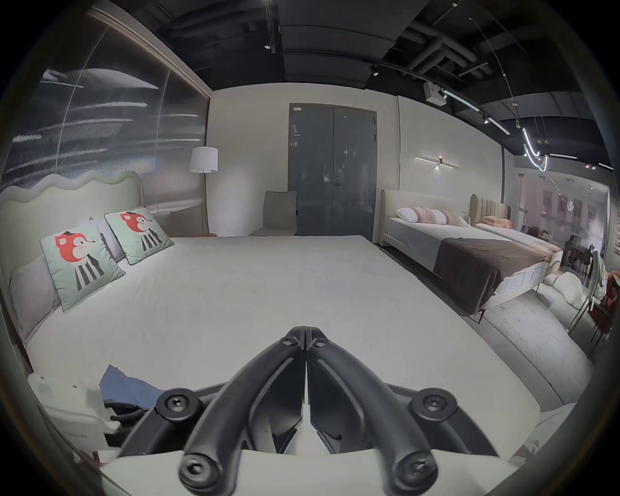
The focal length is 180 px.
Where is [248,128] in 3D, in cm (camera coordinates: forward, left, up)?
(238.6, 96.5, 190.0)

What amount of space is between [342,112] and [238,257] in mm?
2856

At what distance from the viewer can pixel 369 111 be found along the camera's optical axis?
7.949 ft

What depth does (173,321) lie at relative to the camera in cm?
40.4

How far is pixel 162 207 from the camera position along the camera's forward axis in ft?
5.24

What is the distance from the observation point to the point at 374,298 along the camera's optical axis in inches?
22.63

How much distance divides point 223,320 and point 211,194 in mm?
2756

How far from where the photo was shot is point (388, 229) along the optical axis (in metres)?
2.71

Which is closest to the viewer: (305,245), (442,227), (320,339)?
(320,339)

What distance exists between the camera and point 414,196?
270.1 cm

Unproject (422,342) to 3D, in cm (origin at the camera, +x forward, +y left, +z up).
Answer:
(36.9, -28.3, -23.5)

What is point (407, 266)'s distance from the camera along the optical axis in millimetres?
2075

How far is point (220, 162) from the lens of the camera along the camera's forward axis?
2.48 m

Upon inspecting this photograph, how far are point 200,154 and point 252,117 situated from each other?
3.894 feet

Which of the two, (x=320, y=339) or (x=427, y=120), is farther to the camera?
(x=427, y=120)

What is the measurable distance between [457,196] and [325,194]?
2832 millimetres

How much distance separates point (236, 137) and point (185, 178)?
103.3 centimetres

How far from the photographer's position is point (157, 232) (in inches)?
38.43

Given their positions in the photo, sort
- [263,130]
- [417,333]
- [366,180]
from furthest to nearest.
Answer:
1. [366,180]
2. [263,130]
3. [417,333]

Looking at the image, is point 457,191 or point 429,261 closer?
point 429,261

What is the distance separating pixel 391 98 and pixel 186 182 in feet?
11.93

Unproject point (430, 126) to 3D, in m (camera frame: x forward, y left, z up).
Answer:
(2.480, -2.290, 2.342)

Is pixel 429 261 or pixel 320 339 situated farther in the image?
pixel 429 261
